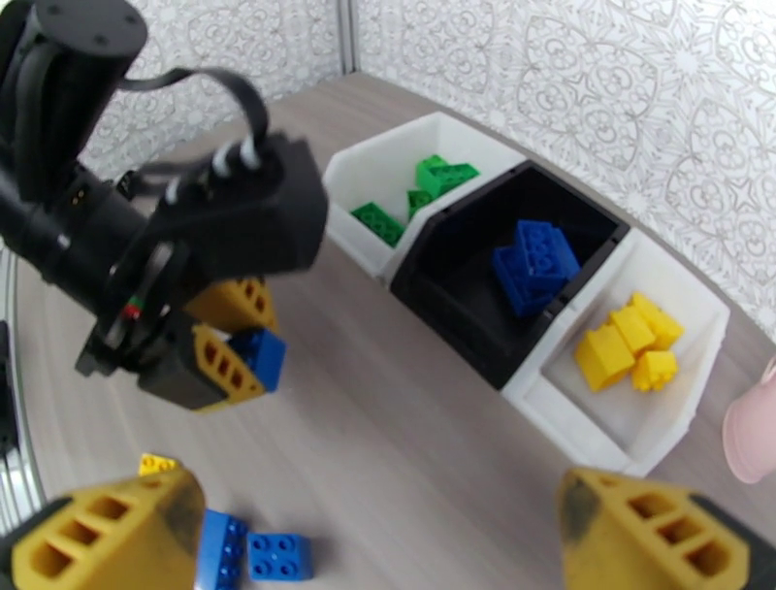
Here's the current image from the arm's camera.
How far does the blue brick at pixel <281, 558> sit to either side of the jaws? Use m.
Left: 0.062 meters
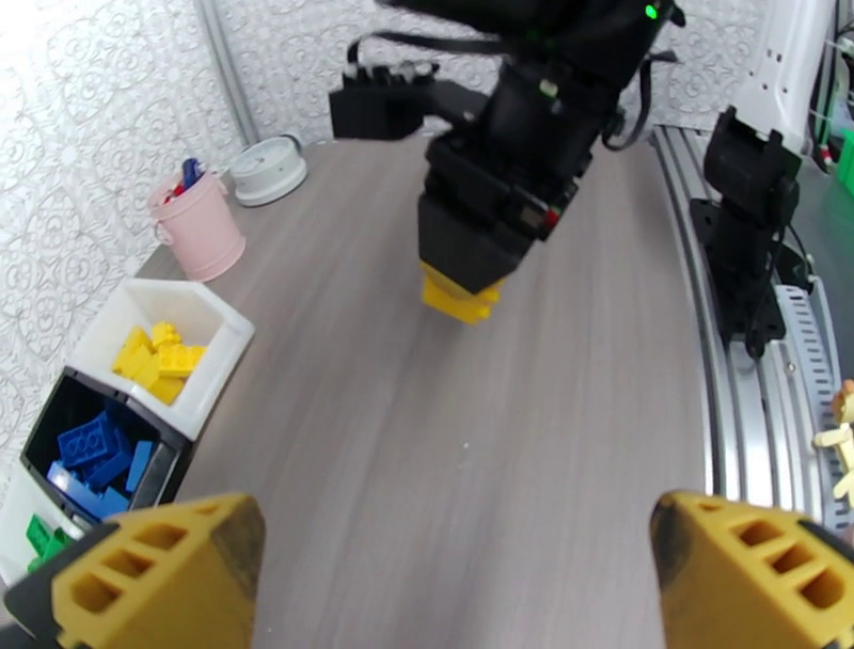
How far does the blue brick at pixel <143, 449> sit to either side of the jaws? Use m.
Left: 0.254 meters
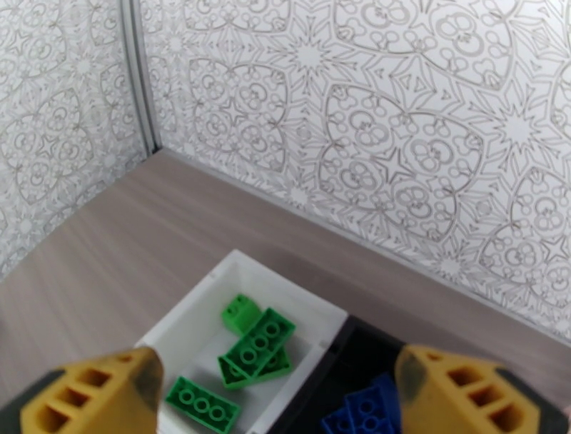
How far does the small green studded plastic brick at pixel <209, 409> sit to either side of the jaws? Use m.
Left: 0.067 meters
